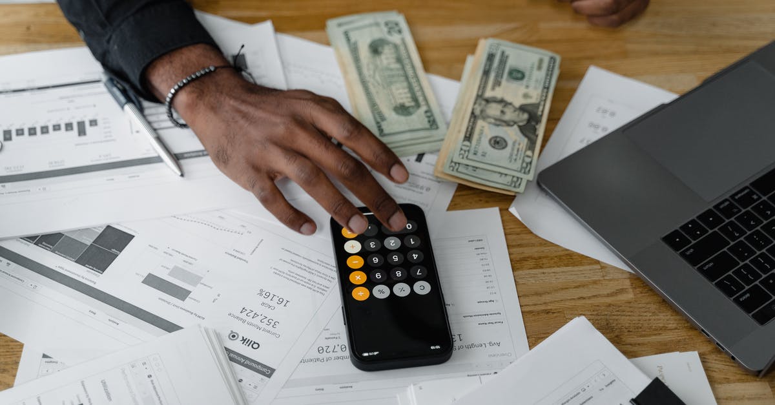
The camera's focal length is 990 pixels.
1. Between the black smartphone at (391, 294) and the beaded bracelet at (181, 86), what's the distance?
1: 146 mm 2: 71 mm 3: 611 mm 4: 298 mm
4
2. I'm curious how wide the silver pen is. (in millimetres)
10 mm
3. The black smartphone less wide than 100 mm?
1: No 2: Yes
2
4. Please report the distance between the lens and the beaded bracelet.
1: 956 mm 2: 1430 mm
1
